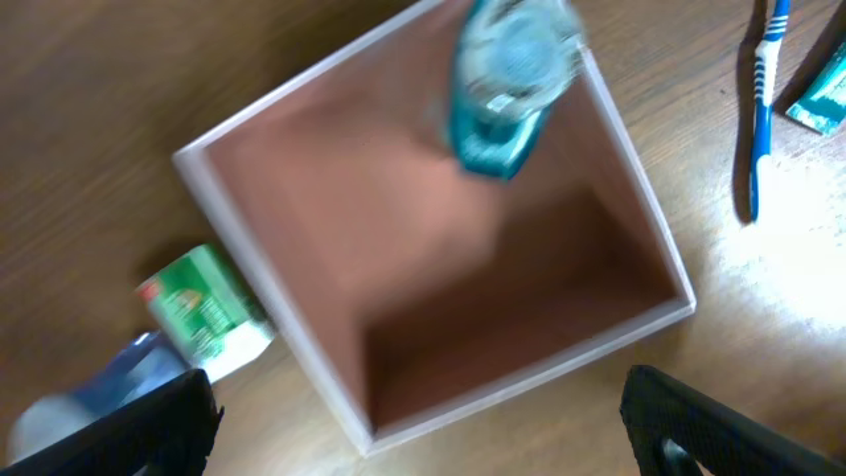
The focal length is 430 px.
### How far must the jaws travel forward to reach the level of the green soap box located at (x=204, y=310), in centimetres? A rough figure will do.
18 cm from the fingertips.

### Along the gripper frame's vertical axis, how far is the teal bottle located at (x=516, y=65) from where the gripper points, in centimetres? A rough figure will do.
The gripper's vertical error to the teal bottle located at (x=516, y=65), expressed in its own frame, is 6 cm up.

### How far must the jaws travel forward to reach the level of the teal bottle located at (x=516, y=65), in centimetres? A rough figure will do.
5 cm from the fingertips.

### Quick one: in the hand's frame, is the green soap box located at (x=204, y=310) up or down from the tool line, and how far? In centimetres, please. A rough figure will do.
The gripper's vertical error to the green soap box located at (x=204, y=310), expressed in its own frame, is 10 cm down.

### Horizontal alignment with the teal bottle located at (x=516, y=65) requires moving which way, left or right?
Should be right.

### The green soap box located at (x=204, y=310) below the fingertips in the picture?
No.

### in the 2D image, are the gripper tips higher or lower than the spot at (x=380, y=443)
In the 2D image, the gripper tips appear higher than the spot at (x=380, y=443).

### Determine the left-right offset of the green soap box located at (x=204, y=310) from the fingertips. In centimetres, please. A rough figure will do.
For the green soap box located at (x=204, y=310): 15 cm to the left.

